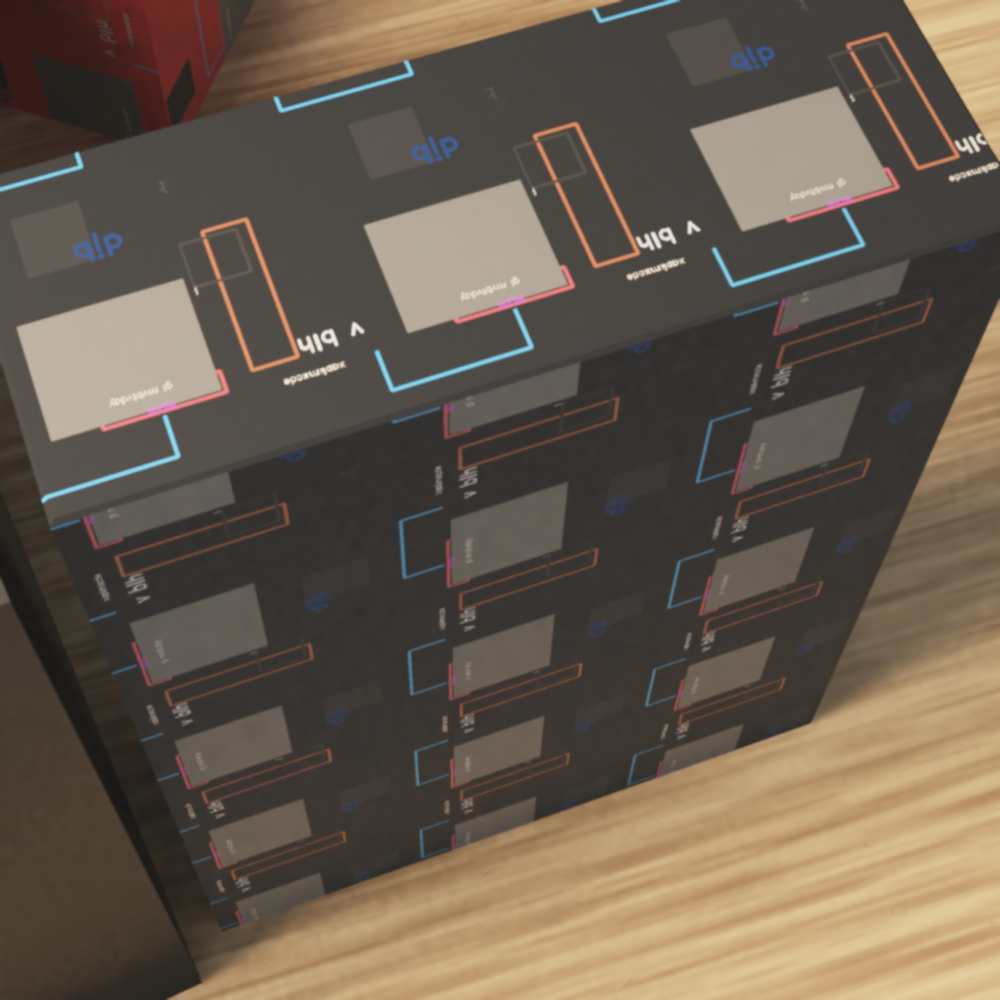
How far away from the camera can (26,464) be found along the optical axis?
525 millimetres

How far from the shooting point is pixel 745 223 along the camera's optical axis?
29.8 centimetres

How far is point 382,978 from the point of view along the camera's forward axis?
464 millimetres

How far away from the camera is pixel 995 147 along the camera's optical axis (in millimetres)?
578

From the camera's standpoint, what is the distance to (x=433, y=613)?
0.348 m

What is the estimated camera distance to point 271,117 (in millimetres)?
306

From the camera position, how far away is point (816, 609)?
420mm

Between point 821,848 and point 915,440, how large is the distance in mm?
155

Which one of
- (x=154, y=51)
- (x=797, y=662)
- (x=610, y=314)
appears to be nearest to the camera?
(x=610, y=314)

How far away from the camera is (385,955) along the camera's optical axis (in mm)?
466

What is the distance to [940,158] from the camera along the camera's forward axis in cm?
30.4

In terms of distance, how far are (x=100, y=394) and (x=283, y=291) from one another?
31 millimetres

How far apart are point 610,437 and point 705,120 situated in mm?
52

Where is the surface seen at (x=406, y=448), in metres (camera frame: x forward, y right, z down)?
(0.291, -0.014, -0.008)

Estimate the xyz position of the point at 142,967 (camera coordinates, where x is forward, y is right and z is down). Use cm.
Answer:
(43.2, -7.9, 10.3)

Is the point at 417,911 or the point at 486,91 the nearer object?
the point at 486,91

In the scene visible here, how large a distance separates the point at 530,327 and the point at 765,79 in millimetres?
60

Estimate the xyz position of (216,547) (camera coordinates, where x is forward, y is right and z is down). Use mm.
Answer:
(297, -43, 7)

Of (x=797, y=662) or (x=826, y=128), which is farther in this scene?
(x=797, y=662)

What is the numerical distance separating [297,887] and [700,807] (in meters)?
0.101

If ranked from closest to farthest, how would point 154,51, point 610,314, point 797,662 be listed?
point 610,314
point 797,662
point 154,51

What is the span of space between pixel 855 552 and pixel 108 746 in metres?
0.199

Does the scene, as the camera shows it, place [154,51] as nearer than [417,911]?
No
